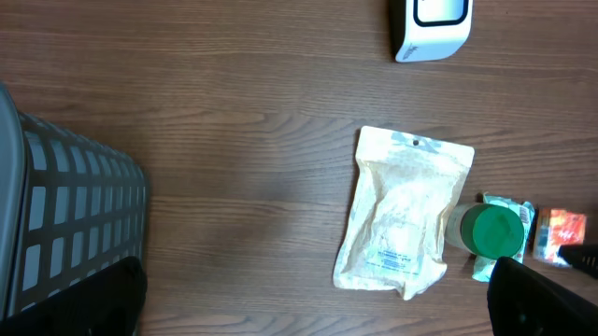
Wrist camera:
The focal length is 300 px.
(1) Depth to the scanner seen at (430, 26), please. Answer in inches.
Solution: ~15 in
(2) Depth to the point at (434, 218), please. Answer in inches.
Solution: ~16 in
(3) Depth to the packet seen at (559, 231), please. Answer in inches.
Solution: ~16 in
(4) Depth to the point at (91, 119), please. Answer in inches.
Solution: ~16 in
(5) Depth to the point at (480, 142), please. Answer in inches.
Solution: ~18 in
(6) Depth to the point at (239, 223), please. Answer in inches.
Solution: ~17 in
